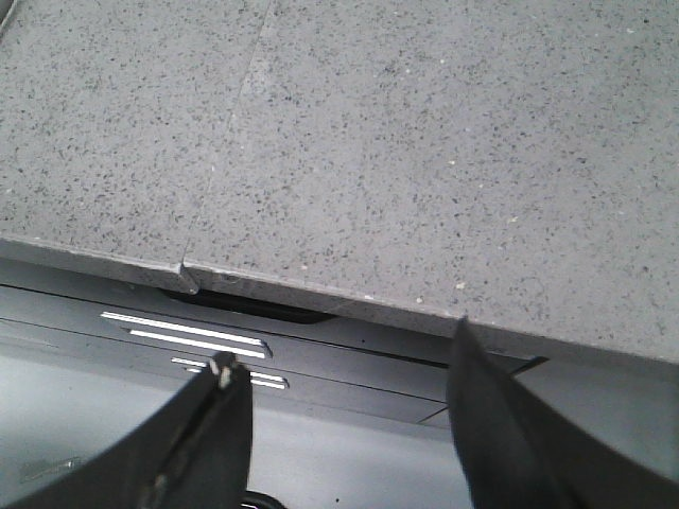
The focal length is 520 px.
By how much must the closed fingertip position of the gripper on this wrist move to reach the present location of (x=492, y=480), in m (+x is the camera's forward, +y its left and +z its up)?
(-0.029, -0.023, -0.008)

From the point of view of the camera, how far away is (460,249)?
10.59 inches

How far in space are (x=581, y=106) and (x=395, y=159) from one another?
115mm

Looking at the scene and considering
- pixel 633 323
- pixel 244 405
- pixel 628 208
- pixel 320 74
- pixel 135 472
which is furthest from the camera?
pixel 320 74

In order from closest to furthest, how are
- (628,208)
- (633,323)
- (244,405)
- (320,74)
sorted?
(244,405) < (633,323) < (628,208) < (320,74)

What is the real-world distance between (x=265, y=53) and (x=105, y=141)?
10.6 cm

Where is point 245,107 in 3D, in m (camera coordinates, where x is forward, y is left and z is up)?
(0.302, 0.052, 0.078)

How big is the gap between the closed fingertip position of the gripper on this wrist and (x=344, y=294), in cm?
14.3

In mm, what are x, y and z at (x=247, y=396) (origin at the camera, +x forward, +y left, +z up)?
(112, 19, -33)

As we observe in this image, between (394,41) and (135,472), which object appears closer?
(135,472)

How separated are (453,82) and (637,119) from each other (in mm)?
106

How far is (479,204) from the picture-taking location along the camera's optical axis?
28.0 cm

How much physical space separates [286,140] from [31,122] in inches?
5.66

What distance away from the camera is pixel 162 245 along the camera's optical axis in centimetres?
26.8

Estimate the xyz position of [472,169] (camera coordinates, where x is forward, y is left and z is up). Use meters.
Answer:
(0.288, -0.075, 0.040)

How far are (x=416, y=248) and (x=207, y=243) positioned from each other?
108mm

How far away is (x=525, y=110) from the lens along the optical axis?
0.995ft

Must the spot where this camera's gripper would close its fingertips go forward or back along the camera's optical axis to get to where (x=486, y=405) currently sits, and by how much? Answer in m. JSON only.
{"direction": "back", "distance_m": 0.027}

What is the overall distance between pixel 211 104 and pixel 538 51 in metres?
0.20

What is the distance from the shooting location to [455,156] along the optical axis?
291mm

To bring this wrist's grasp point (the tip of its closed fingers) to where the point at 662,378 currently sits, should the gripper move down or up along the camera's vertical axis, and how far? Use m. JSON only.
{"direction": "down", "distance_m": 0.038}

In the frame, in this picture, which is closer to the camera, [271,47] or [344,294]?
[344,294]

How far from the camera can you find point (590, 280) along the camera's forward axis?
0.26 meters

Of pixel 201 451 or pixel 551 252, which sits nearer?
pixel 201 451

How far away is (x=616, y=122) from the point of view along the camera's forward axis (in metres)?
0.30

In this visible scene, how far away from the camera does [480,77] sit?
31.2cm

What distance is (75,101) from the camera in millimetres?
302
